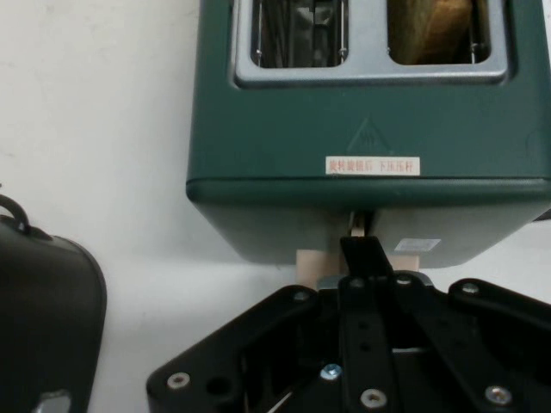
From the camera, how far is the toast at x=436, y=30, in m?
Roughly 0.192m
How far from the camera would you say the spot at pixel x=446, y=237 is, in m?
Roughly 0.211m
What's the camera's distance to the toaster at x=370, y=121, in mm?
Roughly 168mm
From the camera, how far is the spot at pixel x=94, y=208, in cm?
Roughly 35.4cm
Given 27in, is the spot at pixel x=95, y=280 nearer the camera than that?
Yes
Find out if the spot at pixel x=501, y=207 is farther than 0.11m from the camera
Yes
